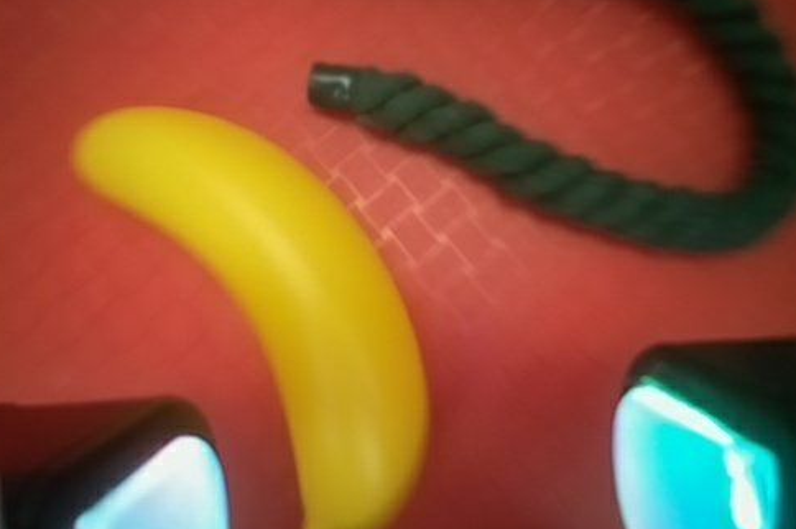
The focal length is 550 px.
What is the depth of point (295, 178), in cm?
9.3
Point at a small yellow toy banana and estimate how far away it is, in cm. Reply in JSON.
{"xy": [280, 285], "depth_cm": 8.8}
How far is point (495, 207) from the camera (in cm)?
11.4
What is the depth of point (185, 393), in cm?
10.7
